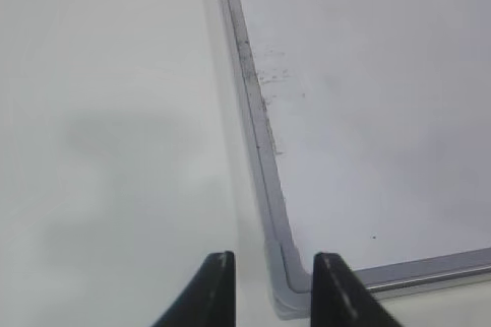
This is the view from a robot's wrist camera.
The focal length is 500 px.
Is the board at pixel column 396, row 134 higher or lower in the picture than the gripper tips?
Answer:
higher
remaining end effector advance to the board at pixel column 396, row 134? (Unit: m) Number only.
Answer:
0.243
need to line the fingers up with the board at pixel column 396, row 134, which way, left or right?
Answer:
right
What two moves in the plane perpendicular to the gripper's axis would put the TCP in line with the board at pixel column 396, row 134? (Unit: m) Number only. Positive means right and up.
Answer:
(0.092, -0.041)
